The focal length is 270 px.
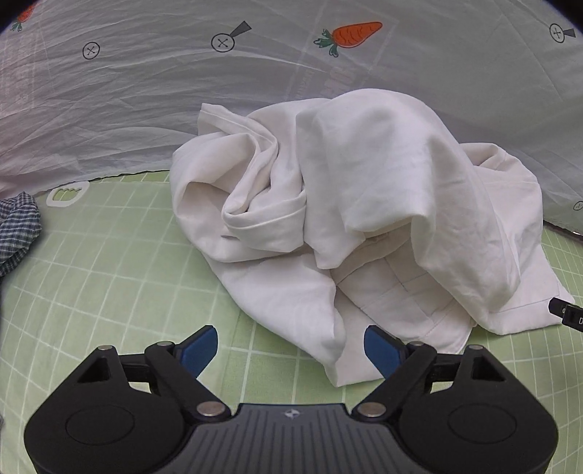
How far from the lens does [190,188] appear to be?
0.657 ft

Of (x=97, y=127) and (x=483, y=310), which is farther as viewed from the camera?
(x=97, y=127)

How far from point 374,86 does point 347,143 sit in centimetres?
19.4

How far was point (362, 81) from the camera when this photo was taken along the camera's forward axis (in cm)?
24.5

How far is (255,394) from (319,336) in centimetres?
7.1

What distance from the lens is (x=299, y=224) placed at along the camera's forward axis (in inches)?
6.74

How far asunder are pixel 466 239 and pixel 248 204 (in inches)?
5.48

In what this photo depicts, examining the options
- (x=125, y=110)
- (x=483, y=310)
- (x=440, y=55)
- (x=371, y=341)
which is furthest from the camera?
(x=125, y=110)

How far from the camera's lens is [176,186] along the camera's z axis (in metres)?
0.196

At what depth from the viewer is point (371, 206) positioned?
120 millimetres

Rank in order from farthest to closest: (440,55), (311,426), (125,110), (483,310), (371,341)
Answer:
(125,110) > (440,55) > (483,310) > (371,341) > (311,426)

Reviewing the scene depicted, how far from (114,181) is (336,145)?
328 millimetres

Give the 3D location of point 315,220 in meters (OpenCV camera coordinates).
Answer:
(0.013, -0.028, 0.165)

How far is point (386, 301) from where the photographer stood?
19.3 centimetres

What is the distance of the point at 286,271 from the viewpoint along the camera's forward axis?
0.619 ft

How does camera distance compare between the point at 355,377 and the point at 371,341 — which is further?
the point at 355,377

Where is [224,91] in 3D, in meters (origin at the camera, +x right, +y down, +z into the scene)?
(-0.082, -0.206, 0.269)

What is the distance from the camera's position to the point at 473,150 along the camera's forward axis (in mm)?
270

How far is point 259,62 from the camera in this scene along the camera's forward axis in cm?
23.9

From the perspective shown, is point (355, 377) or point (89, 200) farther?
point (89, 200)

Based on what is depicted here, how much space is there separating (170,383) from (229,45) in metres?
0.318

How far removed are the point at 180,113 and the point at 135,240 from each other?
17.2 cm

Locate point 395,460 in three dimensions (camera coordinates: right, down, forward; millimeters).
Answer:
(21, 39, 42)
